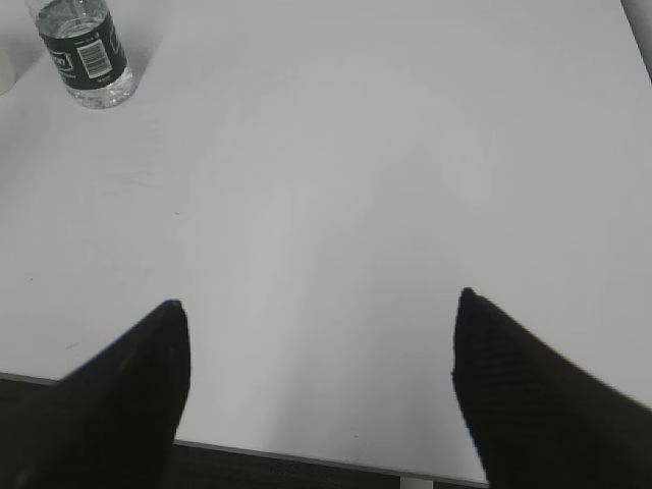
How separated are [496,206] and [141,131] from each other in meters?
0.32

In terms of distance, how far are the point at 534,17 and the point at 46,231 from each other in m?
0.54

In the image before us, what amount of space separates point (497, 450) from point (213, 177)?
1.180ft

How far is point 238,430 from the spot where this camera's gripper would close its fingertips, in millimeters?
219

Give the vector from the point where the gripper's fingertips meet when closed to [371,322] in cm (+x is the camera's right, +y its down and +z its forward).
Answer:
(3.1, 4.2, 23.0)

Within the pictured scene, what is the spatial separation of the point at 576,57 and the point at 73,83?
0.49 meters

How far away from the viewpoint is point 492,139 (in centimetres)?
45.7

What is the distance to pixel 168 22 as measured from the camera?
54.6 centimetres

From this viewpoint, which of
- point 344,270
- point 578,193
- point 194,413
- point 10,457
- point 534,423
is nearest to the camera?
point 10,457

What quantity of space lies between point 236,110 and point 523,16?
1.138 ft

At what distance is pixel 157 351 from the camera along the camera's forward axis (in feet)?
0.32

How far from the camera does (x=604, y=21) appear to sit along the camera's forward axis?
571 mm

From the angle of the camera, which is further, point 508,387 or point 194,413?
point 194,413

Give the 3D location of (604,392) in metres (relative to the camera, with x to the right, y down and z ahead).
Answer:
(0.044, 0.026, 0.079)

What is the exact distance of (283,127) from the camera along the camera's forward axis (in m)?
0.46

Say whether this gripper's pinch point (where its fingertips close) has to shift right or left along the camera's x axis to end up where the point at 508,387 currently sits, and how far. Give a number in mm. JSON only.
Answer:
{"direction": "right", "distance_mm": 34}

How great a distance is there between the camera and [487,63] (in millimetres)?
519

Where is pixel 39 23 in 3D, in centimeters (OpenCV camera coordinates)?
(-23.0, -16.0, 40.0)

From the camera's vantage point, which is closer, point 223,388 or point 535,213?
point 223,388

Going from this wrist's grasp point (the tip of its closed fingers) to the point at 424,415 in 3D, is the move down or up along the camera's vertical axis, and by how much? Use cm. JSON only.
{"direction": "down", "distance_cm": 9.4}

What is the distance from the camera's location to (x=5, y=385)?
324 mm

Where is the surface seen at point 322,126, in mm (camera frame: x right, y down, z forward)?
(-5, -91, 461)

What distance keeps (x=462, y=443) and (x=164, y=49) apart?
456 millimetres

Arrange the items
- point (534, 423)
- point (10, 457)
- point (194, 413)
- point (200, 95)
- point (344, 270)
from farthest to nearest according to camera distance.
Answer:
1. point (200, 95)
2. point (344, 270)
3. point (194, 413)
4. point (534, 423)
5. point (10, 457)

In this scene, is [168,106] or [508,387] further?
[168,106]

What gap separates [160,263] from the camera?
374 millimetres

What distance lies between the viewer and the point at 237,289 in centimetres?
36.3
